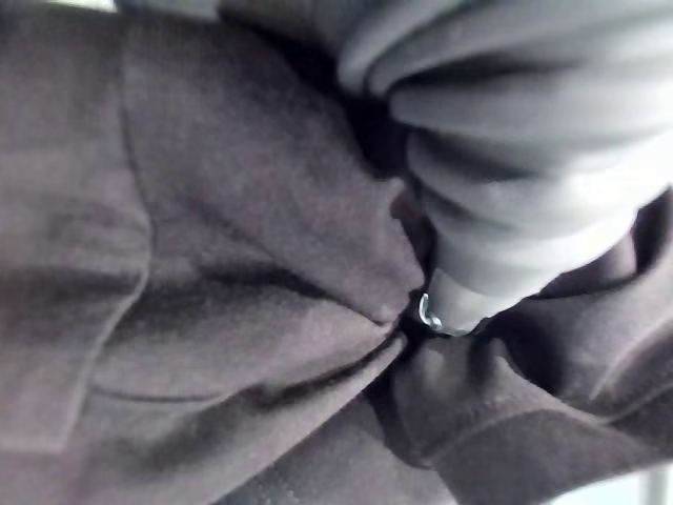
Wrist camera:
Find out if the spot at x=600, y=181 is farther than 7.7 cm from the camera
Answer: no
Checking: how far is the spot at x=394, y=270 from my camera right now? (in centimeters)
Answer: 7.4 cm
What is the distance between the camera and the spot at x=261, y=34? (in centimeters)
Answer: 6.5 cm
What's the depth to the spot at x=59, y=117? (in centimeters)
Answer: 5.9 cm
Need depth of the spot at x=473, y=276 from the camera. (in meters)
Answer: 0.067 m
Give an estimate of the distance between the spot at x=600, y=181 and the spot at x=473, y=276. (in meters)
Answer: 0.027 m
